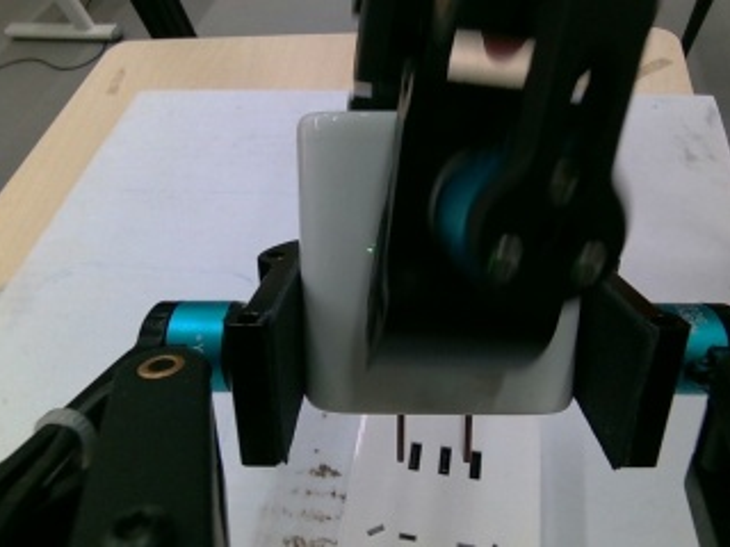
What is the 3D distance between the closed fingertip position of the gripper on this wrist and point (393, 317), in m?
0.041

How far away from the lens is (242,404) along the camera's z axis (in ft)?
0.249

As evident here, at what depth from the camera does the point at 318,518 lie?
25.3cm

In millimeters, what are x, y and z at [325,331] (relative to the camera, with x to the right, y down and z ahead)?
(-7, 10, 89)

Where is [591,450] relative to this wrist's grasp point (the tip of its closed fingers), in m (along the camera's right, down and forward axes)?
(0.102, 0.089, 0.138)

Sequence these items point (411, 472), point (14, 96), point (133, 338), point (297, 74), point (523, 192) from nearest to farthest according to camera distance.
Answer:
point (523, 192), point (411, 472), point (133, 338), point (297, 74), point (14, 96)

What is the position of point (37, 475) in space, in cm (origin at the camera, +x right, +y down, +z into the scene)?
(-4.0, 2.5, 6.2)

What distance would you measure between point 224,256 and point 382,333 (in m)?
0.300

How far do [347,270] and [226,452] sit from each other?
0.754ft

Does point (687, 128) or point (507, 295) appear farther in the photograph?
point (687, 128)

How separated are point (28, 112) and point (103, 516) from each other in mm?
2028

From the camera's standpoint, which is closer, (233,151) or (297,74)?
(233,151)

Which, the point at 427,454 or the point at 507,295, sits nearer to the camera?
the point at 507,295

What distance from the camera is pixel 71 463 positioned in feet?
0.219

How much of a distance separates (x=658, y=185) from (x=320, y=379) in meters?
0.328

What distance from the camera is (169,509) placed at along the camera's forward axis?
4.8cm

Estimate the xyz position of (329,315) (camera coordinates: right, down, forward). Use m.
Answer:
(-0.006, 0.007, 0.088)

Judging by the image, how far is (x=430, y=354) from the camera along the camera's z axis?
75mm

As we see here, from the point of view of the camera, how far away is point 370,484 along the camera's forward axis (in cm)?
23.1

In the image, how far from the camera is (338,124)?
0.081 metres

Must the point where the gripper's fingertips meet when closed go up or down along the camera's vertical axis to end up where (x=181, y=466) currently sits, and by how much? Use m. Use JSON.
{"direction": "down", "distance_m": 0.018}

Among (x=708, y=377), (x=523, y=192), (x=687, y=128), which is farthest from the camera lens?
(x=687, y=128)

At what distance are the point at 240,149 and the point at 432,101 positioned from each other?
375 millimetres

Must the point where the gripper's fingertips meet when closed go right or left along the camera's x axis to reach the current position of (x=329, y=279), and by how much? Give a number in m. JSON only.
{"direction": "left", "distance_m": 0.021}

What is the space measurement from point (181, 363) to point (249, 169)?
34.7 centimetres

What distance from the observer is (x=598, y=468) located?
244 millimetres

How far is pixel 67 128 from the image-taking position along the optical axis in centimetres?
47.8
